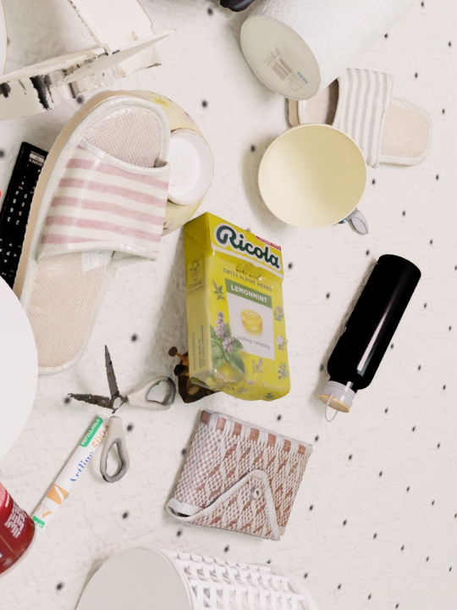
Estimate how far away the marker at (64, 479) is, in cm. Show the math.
Edge pixels: (104, 419), (35, 525)
Real size parallel to the image plane: about 12.0 cm
Size in pixels = sqrt((104 - 35)^2 + (525 - 419)^2) = 126 px
Focal length: about 780 px
Depth = focal length * real size / size in pixels = 780 * 12.0 / 126 = 74.3 cm
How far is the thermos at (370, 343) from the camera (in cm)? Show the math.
Edge pixels: (405, 258), (332, 409)
Real size parallel to the image plane: about 21.5 cm
Size in pixels = sqrt((405 - 332)^2 + (409 - 258)^2) = 168 px
Depth = focal length * real size / size in pixels = 780 * 21.5 / 168 = 99.8 cm
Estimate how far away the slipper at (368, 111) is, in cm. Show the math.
Edge pixels: (287, 99), (417, 165)
Real size parallel to the image plane: about 18.1 cm
Size in pixels = sqrt((417 - 287)^2 + (165 - 99)^2) = 146 px
Depth = focal length * real size / size in pixels = 780 * 18.1 / 146 = 96.7 cm
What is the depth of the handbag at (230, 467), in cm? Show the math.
Edge pixels: (183, 461), (294, 501)
Real size parallel to the image plane: about 13.6 cm
Size in pixels = sqrt((294 - 183)^2 + (501 - 461)^2) = 118 px
Depth = focal length * real size / size in pixels = 780 * 13.6 / 118 = 89.9 cm
